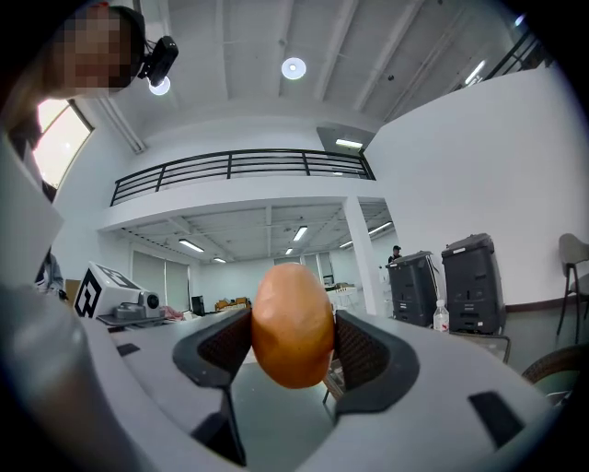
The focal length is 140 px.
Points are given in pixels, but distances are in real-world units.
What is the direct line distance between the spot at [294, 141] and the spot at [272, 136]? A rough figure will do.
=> About 0.5 m, straight-line.
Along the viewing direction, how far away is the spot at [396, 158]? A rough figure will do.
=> About 2.0 m.
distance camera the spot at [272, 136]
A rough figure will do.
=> 2.7 m, roughly.
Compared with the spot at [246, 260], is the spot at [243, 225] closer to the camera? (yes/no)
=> Yes.
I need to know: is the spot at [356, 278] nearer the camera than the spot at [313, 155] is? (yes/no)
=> No.
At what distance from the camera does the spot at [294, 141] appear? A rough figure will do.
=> Estimated at 2.8 m.
